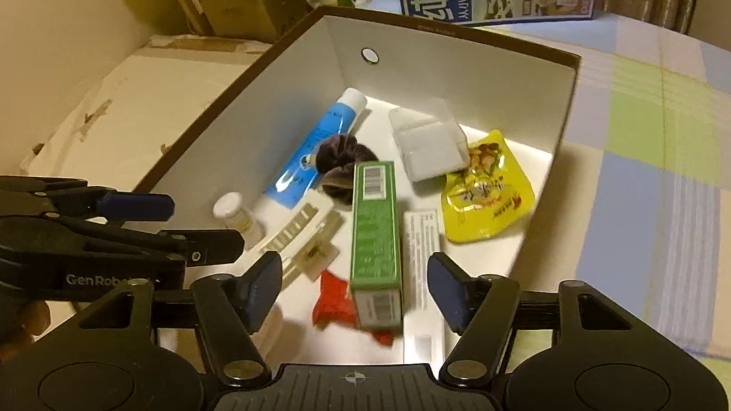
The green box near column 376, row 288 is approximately 0.03 meters in width.
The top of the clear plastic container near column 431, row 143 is 0.03 meters above the table.
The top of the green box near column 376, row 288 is 0.08 meters above the table.
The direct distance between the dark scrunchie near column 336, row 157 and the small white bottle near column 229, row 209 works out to 0.10 meters.
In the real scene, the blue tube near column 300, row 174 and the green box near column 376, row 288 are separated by 0.18 meters, point to point.
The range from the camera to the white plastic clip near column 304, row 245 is 0.29 meters.
